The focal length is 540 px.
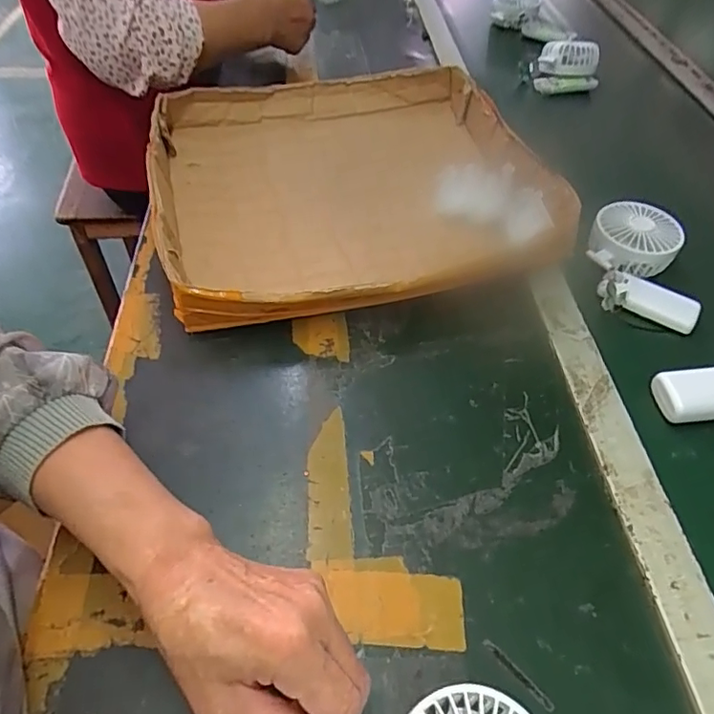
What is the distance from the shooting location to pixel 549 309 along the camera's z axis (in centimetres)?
52.3

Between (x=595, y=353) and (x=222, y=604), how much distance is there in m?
0.386

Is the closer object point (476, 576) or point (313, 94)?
point (476, 576)

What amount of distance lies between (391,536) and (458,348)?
190 millimetres

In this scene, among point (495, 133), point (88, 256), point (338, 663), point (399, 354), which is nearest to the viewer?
point (338, 663)

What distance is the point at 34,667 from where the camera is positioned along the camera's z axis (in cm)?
31.8

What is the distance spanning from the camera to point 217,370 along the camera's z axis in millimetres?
469

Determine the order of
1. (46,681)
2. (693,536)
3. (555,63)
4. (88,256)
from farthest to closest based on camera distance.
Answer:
1. (88,256)
2. (555,63)
3. (693,536)
4. (46,681)

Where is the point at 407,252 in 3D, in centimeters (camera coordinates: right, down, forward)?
(5.5, -11.3, 58.6)

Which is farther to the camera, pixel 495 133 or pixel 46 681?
pixel 495 133

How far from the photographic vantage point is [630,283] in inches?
21.34

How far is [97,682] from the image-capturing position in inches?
12.44

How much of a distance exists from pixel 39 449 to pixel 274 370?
196mm

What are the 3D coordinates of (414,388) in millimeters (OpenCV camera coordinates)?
(50, 27, 465)

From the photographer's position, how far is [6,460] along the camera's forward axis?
30.4 centimetres

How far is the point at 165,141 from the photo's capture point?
62.2 cm

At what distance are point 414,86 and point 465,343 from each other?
0.410m

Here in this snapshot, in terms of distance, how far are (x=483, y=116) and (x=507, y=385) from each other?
15.50 inches

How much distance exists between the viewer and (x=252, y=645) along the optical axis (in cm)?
24.0

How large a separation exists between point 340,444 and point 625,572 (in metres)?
0.221

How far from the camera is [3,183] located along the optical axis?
1666 mm

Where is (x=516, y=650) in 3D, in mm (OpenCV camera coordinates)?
(101, 185, 338)

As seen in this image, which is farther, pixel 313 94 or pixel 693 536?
pixel 313 94
